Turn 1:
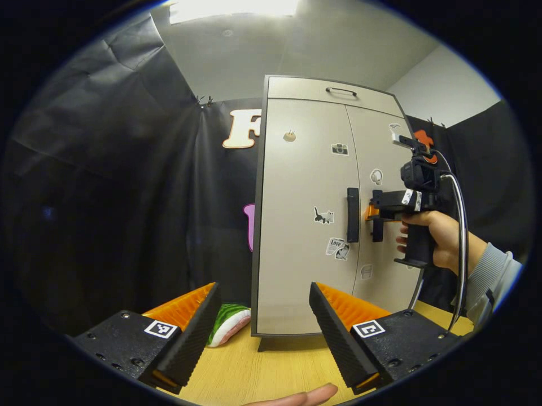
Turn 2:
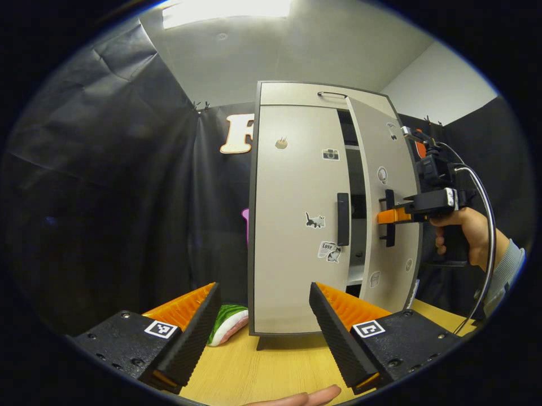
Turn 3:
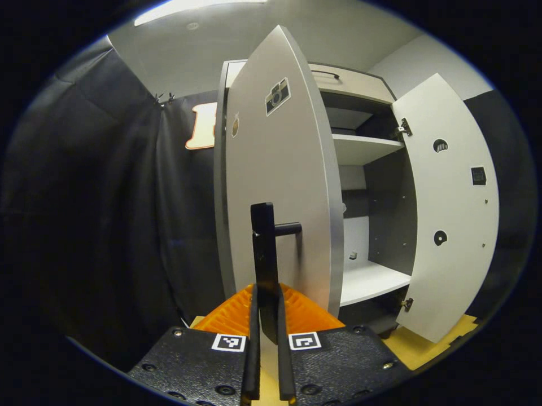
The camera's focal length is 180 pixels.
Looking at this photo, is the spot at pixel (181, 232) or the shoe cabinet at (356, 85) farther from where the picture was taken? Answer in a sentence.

I'd go with the spot at pixel (181, 232).

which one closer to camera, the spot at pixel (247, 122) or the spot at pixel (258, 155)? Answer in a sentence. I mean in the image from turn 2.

Pretty sure it's the spot at pixel (258, 155).

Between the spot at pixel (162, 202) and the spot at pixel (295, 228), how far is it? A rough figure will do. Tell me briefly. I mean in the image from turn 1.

Around 60cm, point to point.

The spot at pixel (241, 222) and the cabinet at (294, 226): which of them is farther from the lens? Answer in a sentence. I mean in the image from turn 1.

I'd go with the spot at pixel (241, 222).

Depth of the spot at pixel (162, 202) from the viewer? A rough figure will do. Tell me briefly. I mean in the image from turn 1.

69cm from the camera.

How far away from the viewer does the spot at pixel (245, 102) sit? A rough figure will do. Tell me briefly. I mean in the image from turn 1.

102cm, roughly.

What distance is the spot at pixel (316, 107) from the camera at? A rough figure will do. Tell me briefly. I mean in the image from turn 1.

About 49cm.

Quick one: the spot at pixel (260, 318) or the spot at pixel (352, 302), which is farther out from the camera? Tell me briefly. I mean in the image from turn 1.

The spot at pixel (260, 318), I'd say.

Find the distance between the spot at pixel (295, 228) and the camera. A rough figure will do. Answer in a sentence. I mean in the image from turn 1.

The depth is 44cm.

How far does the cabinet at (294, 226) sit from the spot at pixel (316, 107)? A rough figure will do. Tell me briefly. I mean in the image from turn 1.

About 43cm, straight-line.

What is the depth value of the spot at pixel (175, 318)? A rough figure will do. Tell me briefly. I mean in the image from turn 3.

Roughly 66cm from the viewpoint.

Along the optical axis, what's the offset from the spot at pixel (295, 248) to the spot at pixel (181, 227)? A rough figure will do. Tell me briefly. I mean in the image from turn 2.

by 43cm

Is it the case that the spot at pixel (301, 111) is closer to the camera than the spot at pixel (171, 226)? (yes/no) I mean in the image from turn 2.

Yes.

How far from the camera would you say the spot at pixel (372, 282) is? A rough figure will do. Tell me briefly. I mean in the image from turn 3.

Roughly 45cm.

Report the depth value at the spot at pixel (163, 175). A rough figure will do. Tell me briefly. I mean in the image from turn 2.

Roughly 71cm from the viewpoint.

